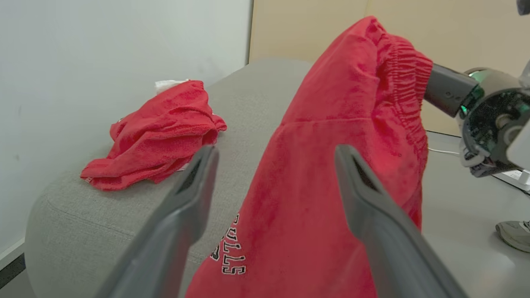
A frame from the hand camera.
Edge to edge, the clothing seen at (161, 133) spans 10.2cm.
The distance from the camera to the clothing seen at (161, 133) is 36.6cm.
